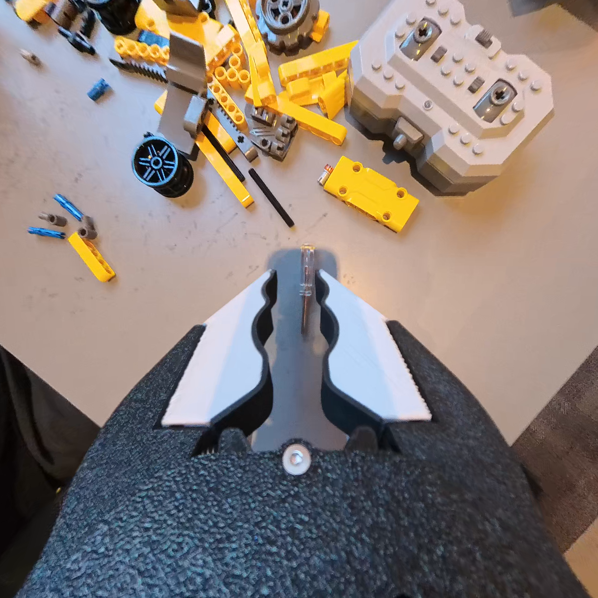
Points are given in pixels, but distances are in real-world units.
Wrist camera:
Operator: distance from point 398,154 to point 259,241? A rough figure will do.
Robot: 4 inches
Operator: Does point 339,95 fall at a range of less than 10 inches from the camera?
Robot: Yes
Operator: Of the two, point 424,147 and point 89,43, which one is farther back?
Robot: Point 89,43
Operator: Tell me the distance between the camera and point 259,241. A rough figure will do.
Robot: 7 inches
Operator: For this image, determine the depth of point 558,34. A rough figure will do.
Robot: 6 inches
